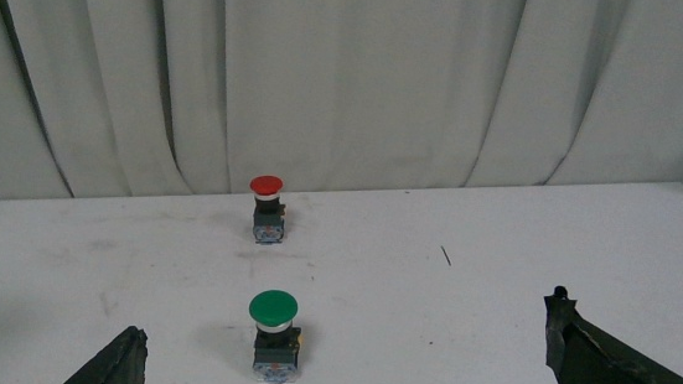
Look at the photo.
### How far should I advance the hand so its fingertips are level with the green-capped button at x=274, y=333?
Close to 215 mm.

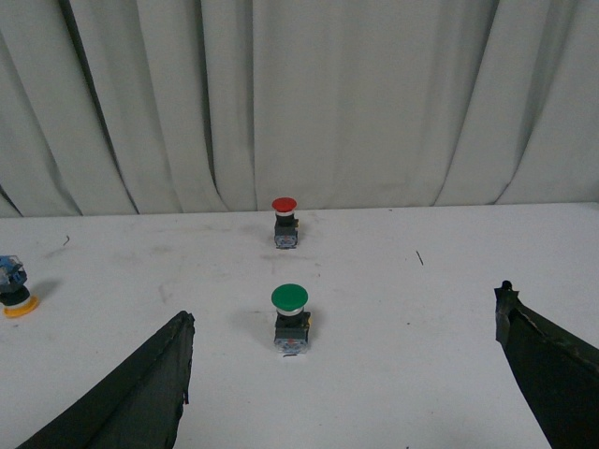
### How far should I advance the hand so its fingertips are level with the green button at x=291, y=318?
Close to 215 mm.

